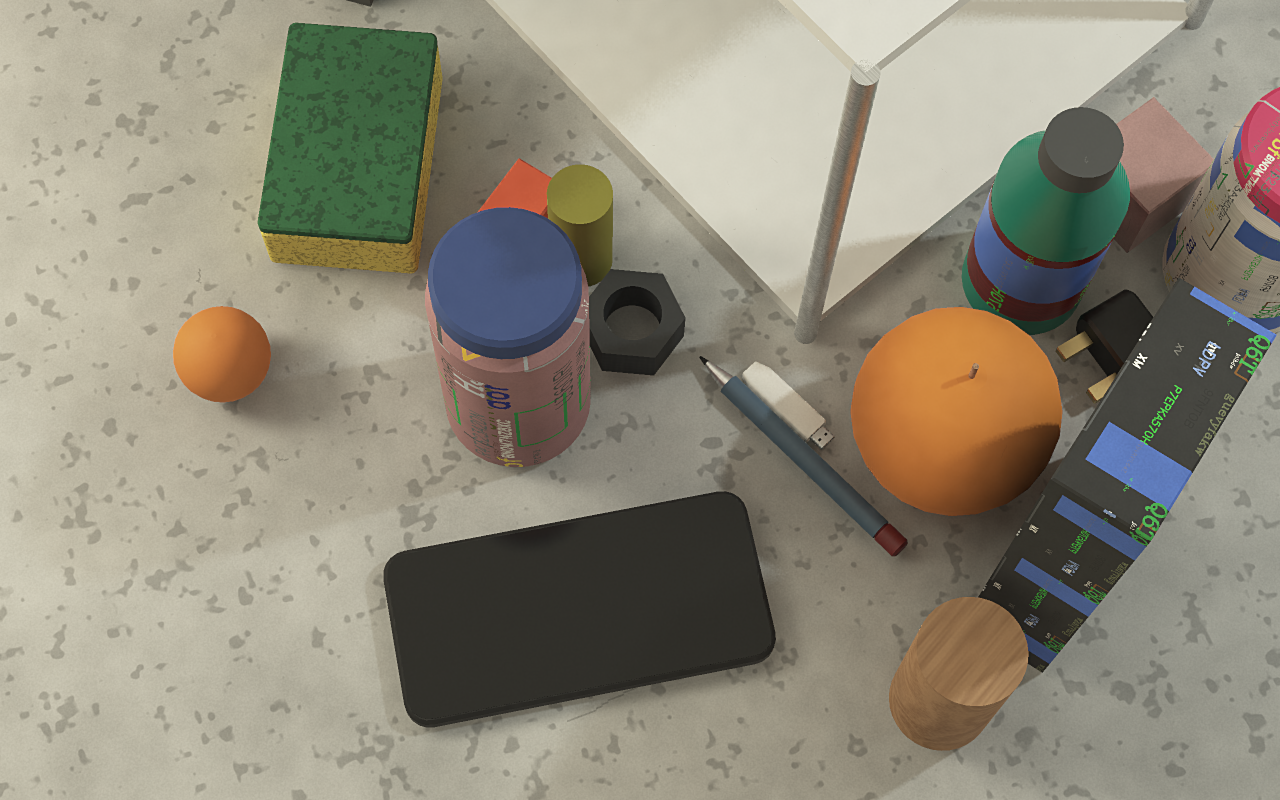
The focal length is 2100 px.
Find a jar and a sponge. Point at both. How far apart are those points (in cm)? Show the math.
Jar: at (511, 335), depth: about 75.3 cm
Sponge: at (351, 148), depth: about 88.5 cm
Gap in the image plane: about 11.2 cm
Depth gap = 88.5 - 75.3 = 13.2 cm
Total distance = sqrt(gap in the image plane^2 + depth gap^2) = sqrt(11.2^2 + 13.2^2) = 17.3 cm
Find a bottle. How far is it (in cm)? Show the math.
Pixel: (1048, 221)
Edge pixels: (991, 188), (1109, 244)
Span in pixels = sqrt((1109 - 991)^2 + (244 - 188)^2) = 131 px
Real span: about 5.1 cm
Depth = focal length * real span / span in pixels = 2100 * 5.1 / 131 = 81.8 cm
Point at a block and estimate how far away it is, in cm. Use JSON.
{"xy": [1157, 171], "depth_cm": 88.4}
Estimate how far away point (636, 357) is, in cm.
87.2
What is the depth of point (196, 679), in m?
0.840
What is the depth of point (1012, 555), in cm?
75.9
